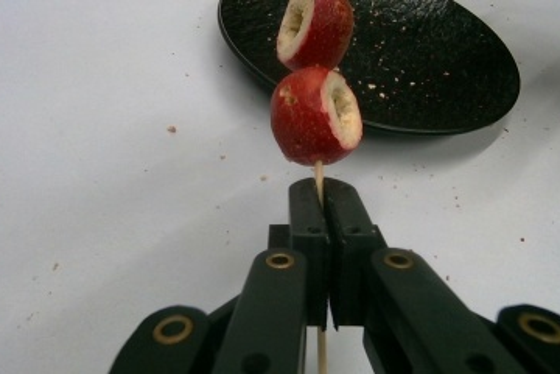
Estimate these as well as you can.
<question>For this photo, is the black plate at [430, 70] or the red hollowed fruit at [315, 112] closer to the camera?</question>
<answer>red hollowed fruit</answer>
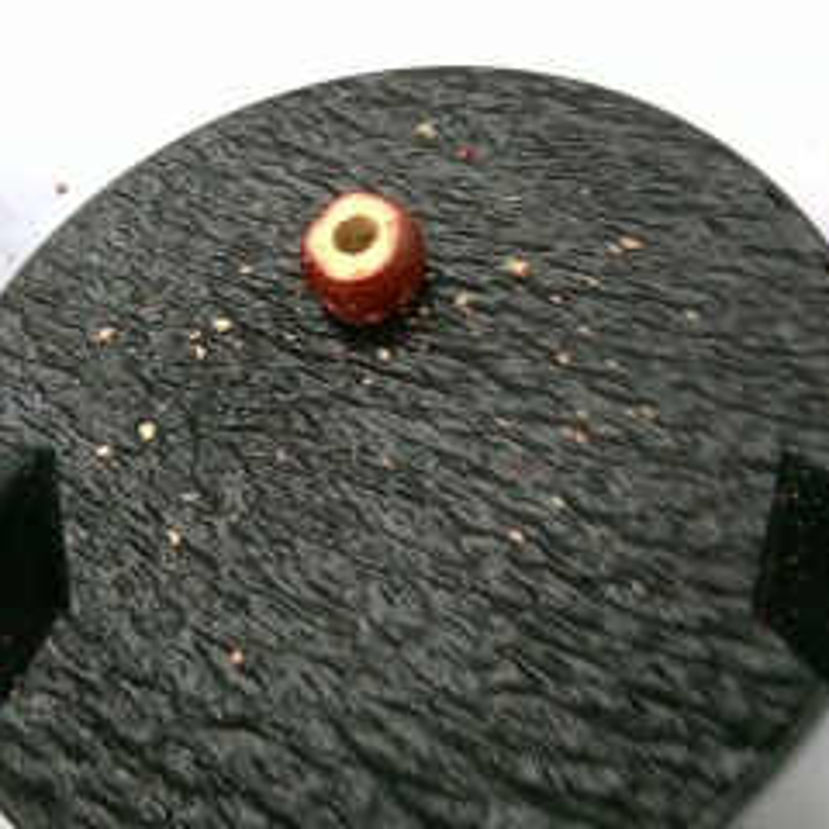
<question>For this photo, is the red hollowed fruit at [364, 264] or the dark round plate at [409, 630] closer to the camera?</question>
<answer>dark round plate</answer>
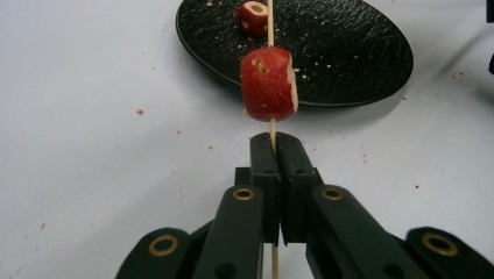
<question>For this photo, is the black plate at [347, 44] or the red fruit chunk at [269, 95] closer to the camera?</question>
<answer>red fruit chunk</answer>
